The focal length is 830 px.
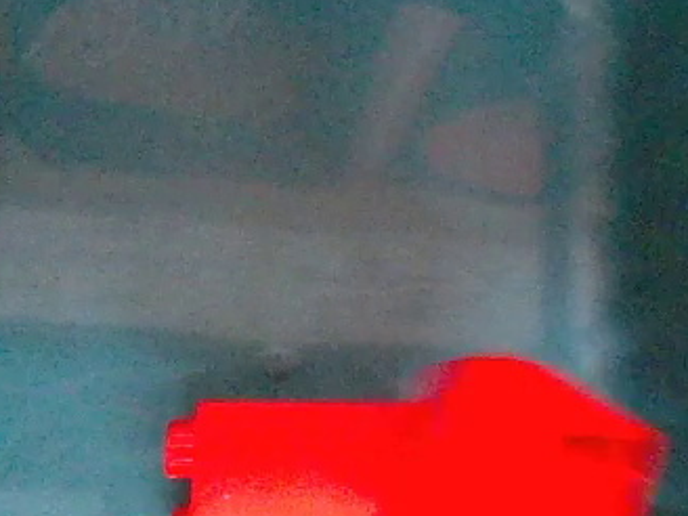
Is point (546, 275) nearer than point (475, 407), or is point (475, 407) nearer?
point (475, 407)

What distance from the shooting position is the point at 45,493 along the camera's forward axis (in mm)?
158

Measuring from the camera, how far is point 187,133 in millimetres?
173

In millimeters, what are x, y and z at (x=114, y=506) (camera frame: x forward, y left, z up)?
(159, 42, -46)

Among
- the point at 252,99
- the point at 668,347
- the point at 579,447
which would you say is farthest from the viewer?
the point at 252,99

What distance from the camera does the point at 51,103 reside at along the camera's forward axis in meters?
0.170

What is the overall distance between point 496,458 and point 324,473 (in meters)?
0.028

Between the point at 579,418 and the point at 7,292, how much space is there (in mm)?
108

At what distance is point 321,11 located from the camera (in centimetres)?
18.0

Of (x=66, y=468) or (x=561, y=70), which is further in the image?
(x=561, y=70)

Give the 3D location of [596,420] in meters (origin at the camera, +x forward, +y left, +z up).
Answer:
(0.132, -0.041, -0.027)

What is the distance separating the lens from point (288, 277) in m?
0.170

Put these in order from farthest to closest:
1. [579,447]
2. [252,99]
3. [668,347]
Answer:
[252,99] → [668,347] → [579,447]

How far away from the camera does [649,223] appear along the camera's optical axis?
0.166 meters

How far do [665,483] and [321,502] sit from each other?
6.8cm

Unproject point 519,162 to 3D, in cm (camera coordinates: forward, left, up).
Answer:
(17.9, -3.8, 2.1)

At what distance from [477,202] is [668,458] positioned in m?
0.065

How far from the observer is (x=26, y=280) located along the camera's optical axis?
16.4cm

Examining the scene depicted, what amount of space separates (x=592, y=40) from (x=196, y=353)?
0.361 feet

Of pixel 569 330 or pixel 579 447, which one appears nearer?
pixel 579 447

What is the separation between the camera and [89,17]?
174 millimetres

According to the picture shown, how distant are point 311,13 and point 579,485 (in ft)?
0.365

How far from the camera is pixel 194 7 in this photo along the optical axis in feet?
0.580
